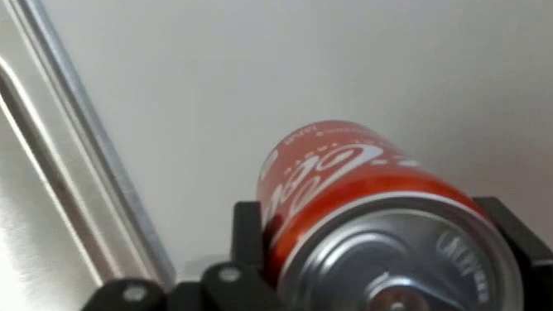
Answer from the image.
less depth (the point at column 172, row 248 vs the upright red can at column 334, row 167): The upright red can at column 334, row 167.
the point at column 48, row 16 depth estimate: 29.8 cm.
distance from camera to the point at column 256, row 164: 33.4 cm.
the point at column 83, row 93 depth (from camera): 31.0 cm.
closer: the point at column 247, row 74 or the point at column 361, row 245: The point at column 361, row 245.
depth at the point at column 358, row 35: 32.2 cm.
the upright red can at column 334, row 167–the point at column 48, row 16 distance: 20.2 cm.
